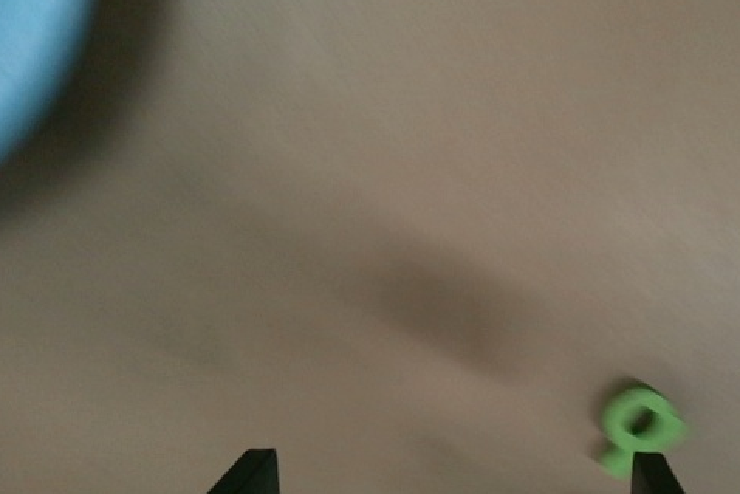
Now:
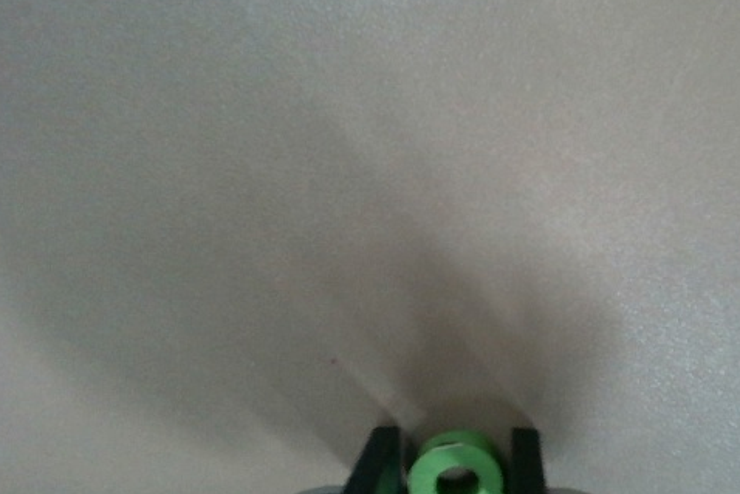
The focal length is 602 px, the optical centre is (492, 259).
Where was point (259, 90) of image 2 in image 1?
[412, 210]
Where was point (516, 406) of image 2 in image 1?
[650, 357]
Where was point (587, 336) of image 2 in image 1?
[681, 292]
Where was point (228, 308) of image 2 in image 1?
[436, 361]
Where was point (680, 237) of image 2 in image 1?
[720, 203]
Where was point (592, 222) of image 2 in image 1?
[658, 215]
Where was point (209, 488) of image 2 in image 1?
[461, 491]
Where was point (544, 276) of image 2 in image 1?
[638, 262]
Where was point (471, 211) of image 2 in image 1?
[576, 237]
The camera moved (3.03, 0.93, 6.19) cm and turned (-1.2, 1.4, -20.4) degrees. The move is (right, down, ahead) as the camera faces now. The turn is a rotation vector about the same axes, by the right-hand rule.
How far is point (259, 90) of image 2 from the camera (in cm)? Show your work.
Same point in image 1: (412, 210)
Lens distortion: small
With the camera's turn undone = (412, 210) rotated by (1.2, -1.4, 20.4) degrees = (422, 170)
Shift in x = 422 − 259 = 163 px
Pixels from centre = 422 − 492 = -70 px
Depth = (focal length × move right − pixels from centre × move ahead) ÷ shift = (602 × 3.03 − (-70) × 6.19) ÷ 163 = (1824.06 − (-433.3)) ÷ 163 = 2257.36 ÷ 163 = 13.8 cm
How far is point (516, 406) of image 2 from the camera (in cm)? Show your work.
Same point in image 1: (650, 357)
Lens distortion: small
With the camera's turn undone = (650, 357) rotated by (1.2, -1.4, 20.4) degrees = (593, 390)
Shift in x = 593 − 516 = 77 px
Pixels from centre = 593 − 492 = 101 px
Depth = (focal length × move right − pixels from centre × move ahead) ÷ shift = (602 × 3.03 − 101 × 6.19) ÷ 77 = (1824.06 − 625.19) ÷ 77 = 1198.87 ÷ 77 = 15.6 cm
